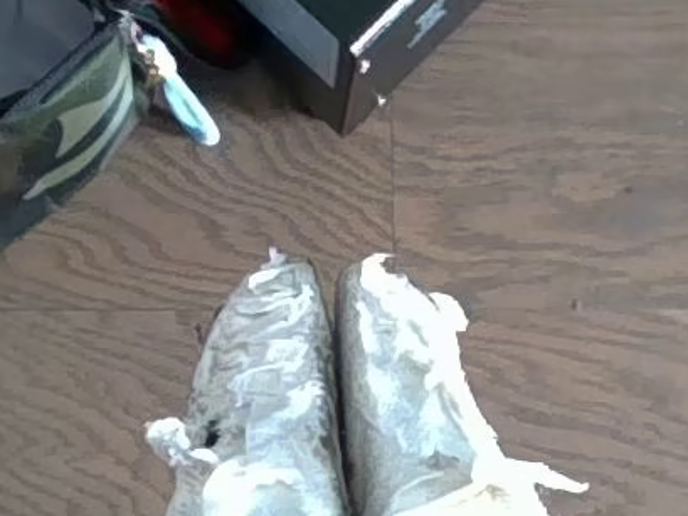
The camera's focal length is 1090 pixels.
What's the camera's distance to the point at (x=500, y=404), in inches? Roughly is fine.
24 in or so.

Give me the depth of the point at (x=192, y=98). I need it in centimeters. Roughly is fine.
I'd estimate 58 cm.

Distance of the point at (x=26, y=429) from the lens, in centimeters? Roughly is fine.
Depth: 59 cm.

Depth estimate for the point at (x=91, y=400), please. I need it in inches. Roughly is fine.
Around 24 in.

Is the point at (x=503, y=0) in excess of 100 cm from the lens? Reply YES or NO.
NO

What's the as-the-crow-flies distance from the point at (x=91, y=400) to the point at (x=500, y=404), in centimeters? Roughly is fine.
~23 cm

